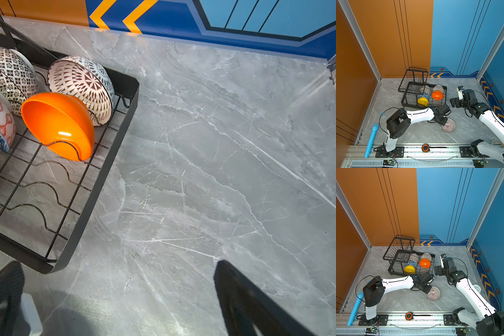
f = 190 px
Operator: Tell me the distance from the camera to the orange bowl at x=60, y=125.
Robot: About 0.263m.
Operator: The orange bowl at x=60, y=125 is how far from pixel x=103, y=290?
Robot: About 0.236m.
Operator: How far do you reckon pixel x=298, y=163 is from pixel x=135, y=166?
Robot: About 0.285m.
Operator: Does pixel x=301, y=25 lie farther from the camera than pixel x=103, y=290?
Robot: Yes.
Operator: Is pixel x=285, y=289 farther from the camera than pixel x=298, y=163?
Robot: No.
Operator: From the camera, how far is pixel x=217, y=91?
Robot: About 0.417m.
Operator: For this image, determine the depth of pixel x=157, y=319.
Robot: About 0.259m.
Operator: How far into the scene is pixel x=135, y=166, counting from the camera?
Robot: About 0.324m.
